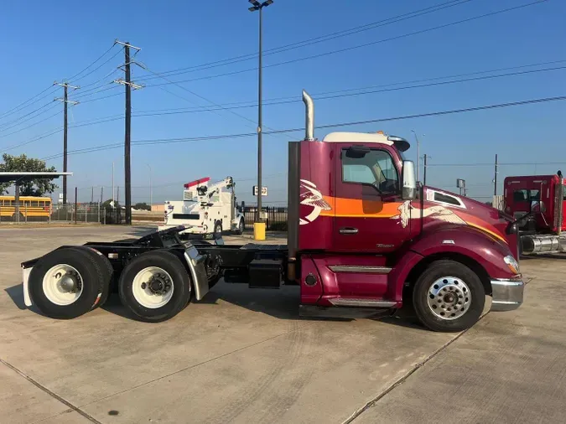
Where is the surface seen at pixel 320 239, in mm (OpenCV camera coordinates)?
(521, 376, 5914)

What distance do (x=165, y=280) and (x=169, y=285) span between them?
0.31 ft

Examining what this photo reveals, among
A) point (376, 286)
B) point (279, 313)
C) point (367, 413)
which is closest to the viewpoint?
point (367, 413)

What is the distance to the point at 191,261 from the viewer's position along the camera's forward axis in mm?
6090

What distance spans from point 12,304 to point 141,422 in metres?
5.10

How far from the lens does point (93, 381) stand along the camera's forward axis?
13.3 feet

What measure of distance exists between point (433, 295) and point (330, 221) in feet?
5.39

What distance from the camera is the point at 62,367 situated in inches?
174

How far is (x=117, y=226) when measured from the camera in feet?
111

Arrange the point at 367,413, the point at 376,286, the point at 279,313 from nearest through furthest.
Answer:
the point at 367,413 → the point at 376,286 → the point at 279,313

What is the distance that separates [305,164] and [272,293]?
323cm

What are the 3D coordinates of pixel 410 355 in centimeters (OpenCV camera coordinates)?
(144, 162, 484)

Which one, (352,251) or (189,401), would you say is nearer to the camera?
(189,401)

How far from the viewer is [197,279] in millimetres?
6141

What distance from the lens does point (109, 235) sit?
2197 centimetres

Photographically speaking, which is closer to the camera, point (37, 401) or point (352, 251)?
point (37, 401)

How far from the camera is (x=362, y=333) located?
5656mm

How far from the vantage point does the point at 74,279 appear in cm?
634

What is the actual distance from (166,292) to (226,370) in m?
2.17

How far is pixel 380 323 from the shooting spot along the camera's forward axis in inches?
244

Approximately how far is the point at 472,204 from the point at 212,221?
1512 cm

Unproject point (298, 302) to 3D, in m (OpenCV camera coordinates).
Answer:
(0.26, 1.59, 7.49)

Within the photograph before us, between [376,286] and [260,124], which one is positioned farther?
[260,124]
